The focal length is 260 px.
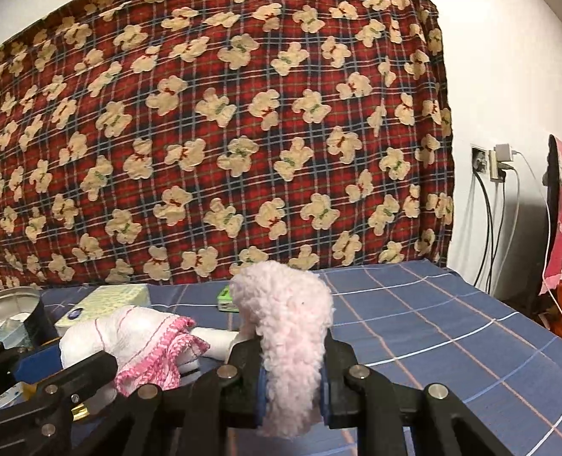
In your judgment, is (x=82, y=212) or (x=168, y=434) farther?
(x=82, y=212)

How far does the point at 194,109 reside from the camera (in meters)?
0.42

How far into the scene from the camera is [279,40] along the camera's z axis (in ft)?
1.40

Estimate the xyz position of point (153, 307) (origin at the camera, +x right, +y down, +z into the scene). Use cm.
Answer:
(-21.2, 12.6, 38.1)

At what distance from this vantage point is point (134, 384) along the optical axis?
10.5 centimetres

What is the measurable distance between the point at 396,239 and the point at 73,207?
698 millimetres

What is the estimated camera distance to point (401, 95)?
494 mm

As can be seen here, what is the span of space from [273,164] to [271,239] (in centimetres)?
14.5

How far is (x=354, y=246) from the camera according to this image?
539 millimetres

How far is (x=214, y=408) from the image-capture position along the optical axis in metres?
0.06

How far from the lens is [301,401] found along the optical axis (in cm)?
7.1

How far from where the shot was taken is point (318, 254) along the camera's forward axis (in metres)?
0.53

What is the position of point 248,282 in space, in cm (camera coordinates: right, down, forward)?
(-1.5, 2.4, 11.3)

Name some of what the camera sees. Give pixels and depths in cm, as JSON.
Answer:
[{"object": "fluffy pale pink fleece roll", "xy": [287, 327], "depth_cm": 8.5}]

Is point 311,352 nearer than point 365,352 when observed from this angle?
Yes

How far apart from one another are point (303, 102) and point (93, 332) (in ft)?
1.62

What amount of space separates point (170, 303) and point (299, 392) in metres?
0.38

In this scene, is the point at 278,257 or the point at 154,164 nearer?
the point at 154,164
